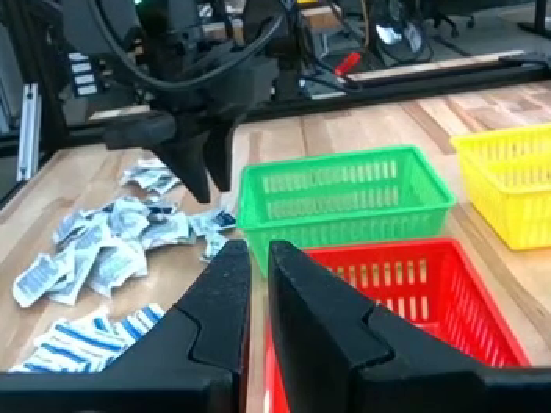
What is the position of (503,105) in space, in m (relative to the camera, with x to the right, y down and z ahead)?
(0.283, -0.127, 0.664)

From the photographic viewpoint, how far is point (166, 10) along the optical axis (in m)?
0.386

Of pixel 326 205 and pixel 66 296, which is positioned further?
pixel 326 205

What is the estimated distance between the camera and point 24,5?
654 millimetres

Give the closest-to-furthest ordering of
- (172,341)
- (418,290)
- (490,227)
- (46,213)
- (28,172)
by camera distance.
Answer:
(172,341) < (418,290) < (490,227) < (46,213) < (28,172)

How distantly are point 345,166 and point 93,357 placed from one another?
0.851 feet

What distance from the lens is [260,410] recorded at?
0.291 metres

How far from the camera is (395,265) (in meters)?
0.322

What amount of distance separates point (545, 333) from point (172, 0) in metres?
0.345

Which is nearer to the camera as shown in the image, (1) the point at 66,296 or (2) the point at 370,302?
(2) the point at 370,302

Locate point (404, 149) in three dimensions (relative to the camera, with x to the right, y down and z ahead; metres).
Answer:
(0.108, -0.049, 0.446)

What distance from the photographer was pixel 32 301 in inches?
15.41

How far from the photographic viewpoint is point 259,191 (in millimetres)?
452

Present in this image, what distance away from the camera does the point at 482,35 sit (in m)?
4.167

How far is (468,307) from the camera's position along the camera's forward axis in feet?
0.938

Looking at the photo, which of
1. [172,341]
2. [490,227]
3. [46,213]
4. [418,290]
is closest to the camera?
[172,341]

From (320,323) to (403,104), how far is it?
0.689m

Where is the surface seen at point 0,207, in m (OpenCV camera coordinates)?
(-0.331, 0.001, 0.580)

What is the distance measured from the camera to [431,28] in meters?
4.146

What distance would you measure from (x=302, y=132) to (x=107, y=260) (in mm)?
340

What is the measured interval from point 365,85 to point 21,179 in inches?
20.07

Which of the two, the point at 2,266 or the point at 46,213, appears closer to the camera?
the point at 2,266

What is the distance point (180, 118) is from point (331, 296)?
0.344 metres
